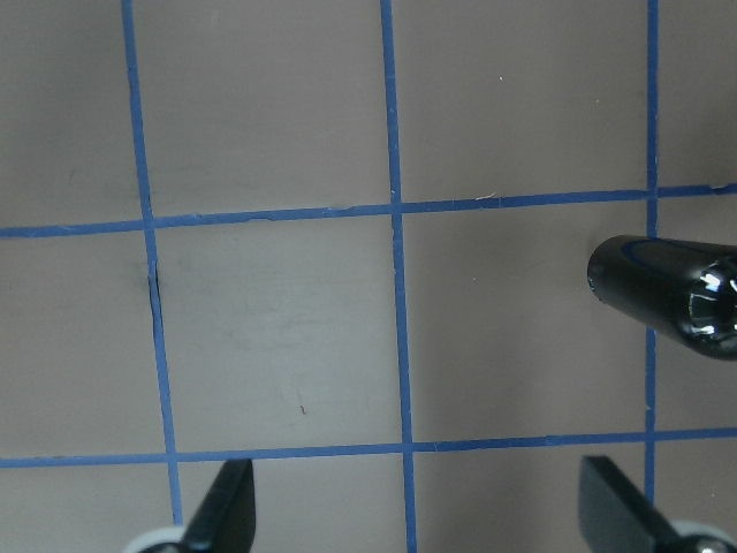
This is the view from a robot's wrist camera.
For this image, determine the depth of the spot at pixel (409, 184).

It's roughly 50.8 centimeters from the lens.

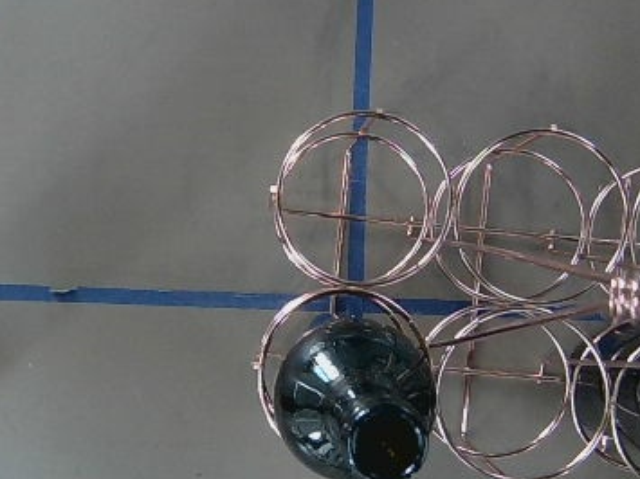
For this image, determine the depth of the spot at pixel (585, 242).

It's roughly 51.5 centimeters from the lens.

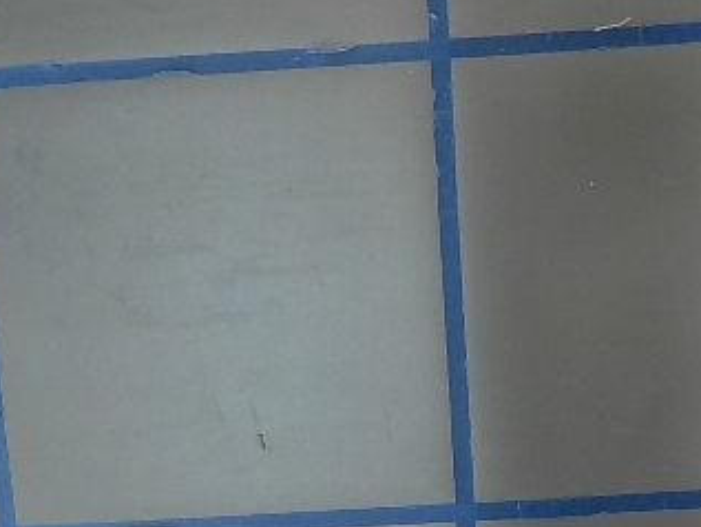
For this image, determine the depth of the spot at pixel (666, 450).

It's roughly 52.9 centimeters from the lens.

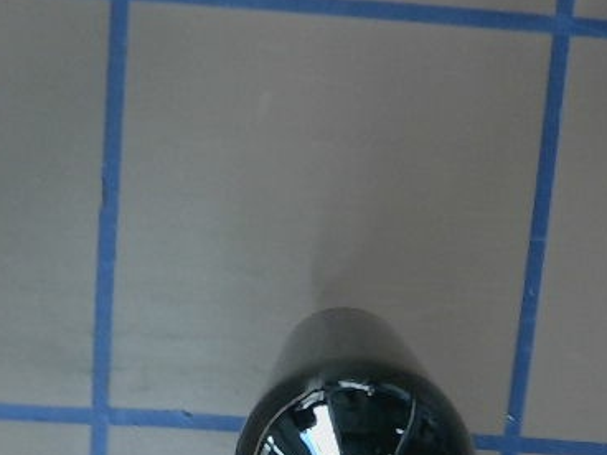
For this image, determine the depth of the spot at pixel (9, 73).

It's roughly 42.7 centimeters from the lens.

